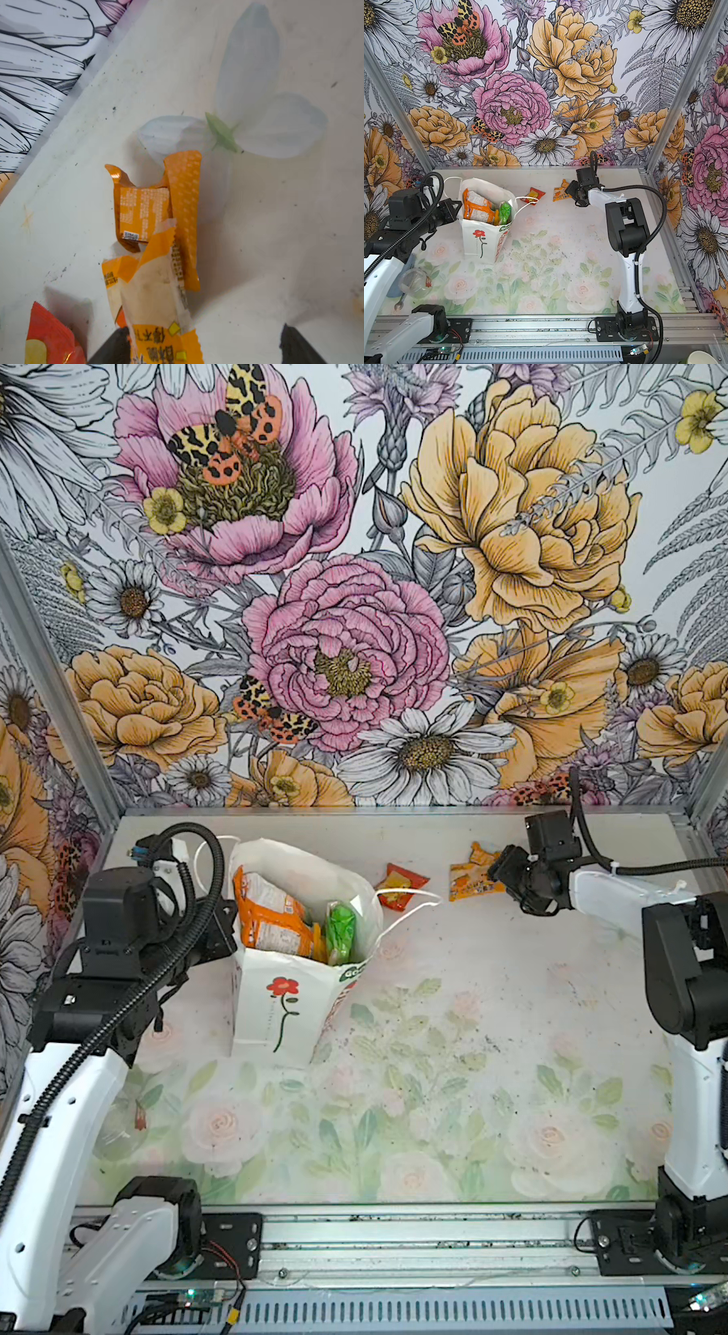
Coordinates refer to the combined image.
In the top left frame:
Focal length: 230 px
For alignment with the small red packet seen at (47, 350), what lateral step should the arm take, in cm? left 12.8 centimeters
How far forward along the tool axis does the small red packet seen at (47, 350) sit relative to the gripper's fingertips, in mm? 60 millimeters
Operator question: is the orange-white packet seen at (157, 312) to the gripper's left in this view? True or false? true
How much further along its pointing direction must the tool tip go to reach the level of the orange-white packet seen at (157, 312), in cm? 1.2 centimeters
